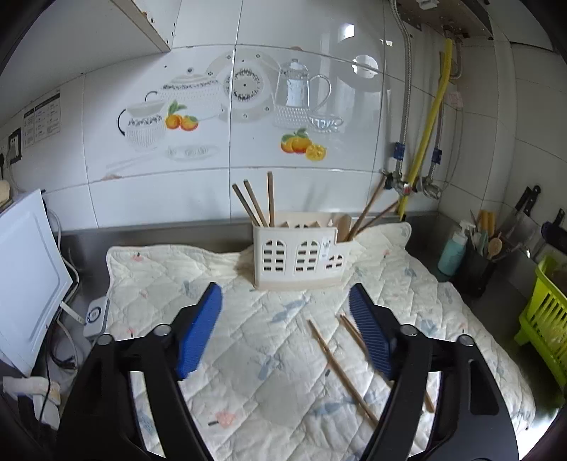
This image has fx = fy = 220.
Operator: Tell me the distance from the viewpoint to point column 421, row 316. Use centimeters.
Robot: Depth: 35.9 centimeters.
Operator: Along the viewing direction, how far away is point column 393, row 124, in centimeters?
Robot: I'd estimate 44.3 centimeters.
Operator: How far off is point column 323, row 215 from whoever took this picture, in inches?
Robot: 17.3 inches, roughly.
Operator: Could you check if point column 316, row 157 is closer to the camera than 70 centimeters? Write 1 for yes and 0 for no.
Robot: 1
